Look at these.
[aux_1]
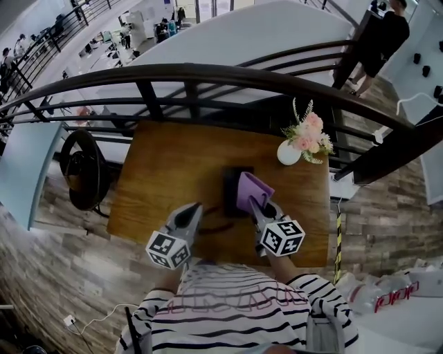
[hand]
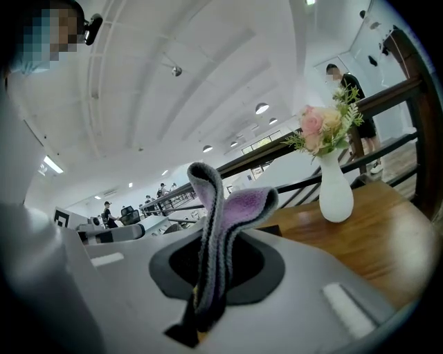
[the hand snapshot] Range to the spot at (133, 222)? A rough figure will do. 8 feet
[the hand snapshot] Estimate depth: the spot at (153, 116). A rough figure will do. 11 feet
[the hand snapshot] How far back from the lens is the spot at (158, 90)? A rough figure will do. 8 feet
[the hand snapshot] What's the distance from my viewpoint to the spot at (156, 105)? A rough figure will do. 9 feet
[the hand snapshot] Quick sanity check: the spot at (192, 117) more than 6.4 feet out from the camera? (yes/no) yes
